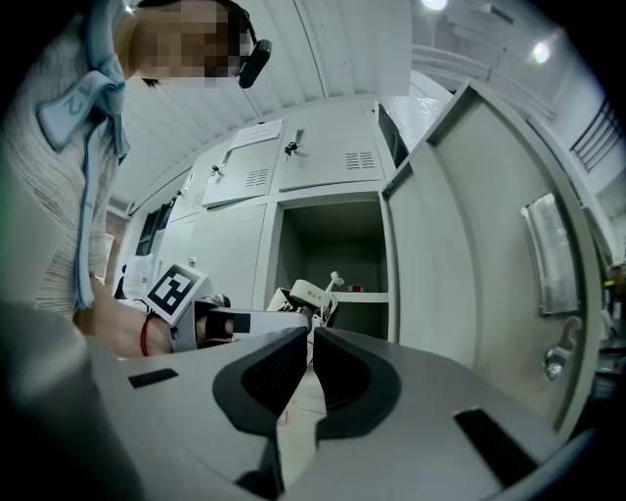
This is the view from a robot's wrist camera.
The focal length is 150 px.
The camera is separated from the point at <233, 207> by 38.1 cm.
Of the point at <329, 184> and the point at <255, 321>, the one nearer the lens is the point at <255, 321>.
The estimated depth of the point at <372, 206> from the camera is 33.8 cm.
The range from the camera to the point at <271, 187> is 36.4 cm.
